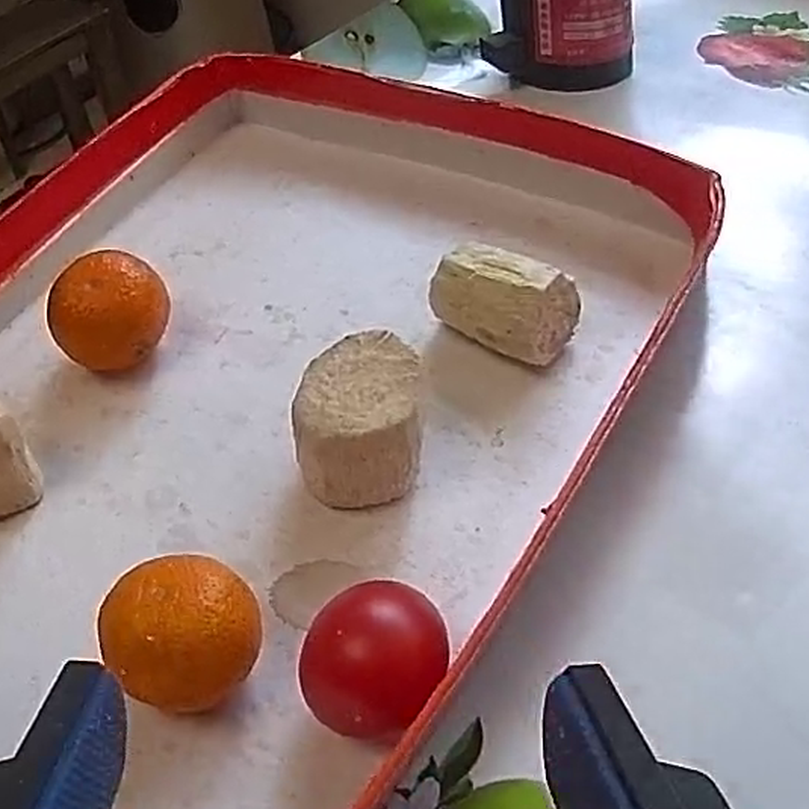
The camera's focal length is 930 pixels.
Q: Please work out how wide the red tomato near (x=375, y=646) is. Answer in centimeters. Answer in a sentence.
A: The span of the red tomato near (x=375, y=646) from edge to edge is 2.8 centimetres.
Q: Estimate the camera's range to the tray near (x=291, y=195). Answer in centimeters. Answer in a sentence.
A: The distance between the camera and the tray near (x=291, y=195) comes out to 32.2 centimetres.
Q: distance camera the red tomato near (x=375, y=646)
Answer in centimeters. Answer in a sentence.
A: Relative to the camera, the red tomato near (x=375, y=646) sits at a depth of 17.7 centimetres.
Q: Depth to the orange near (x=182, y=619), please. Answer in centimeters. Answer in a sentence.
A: The estimated depth of the orange near (x=182, y=619) from the camera is 18.4 centimetres.
